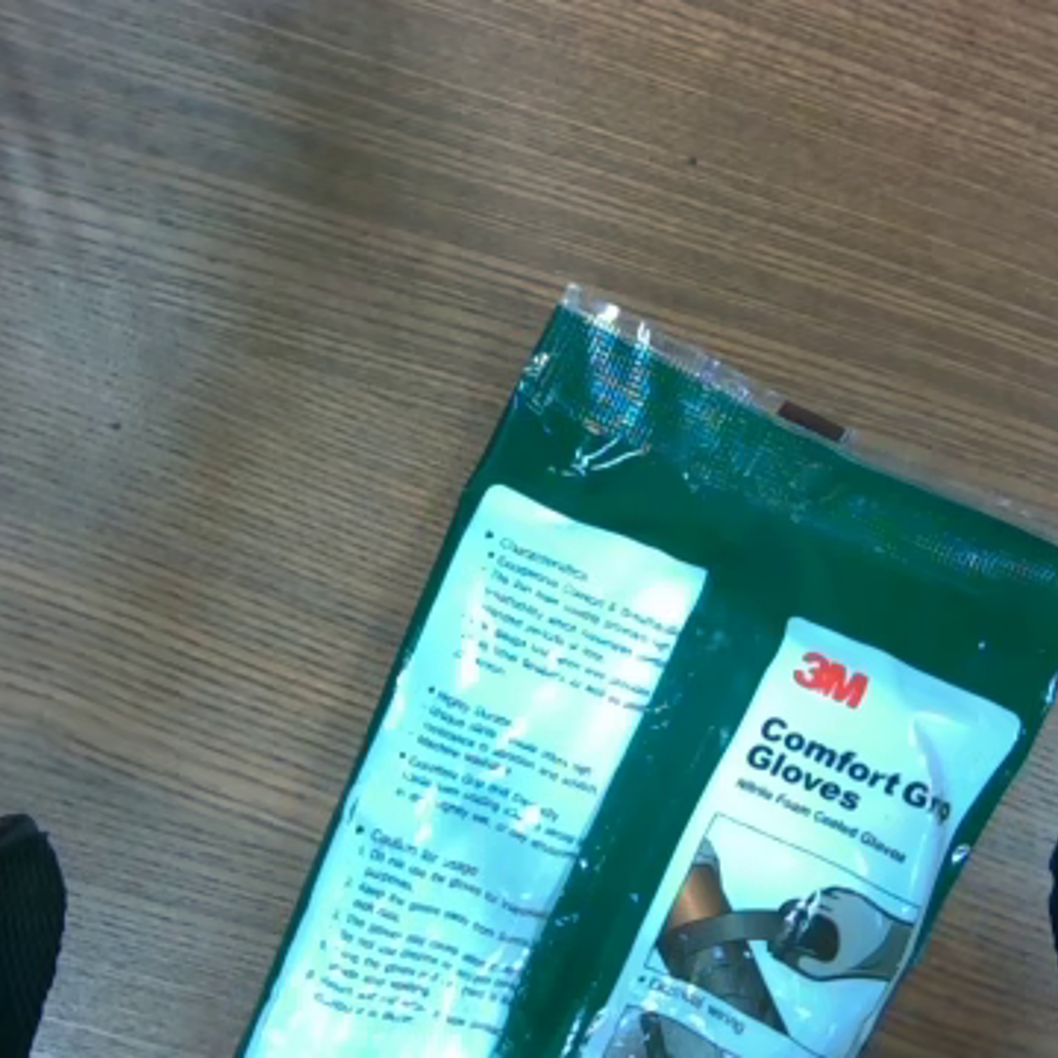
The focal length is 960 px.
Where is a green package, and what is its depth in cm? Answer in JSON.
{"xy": [742, 645], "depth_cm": 20.8}
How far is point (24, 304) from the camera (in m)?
0.21
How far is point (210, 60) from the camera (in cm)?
21.1
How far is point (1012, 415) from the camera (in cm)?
22.4
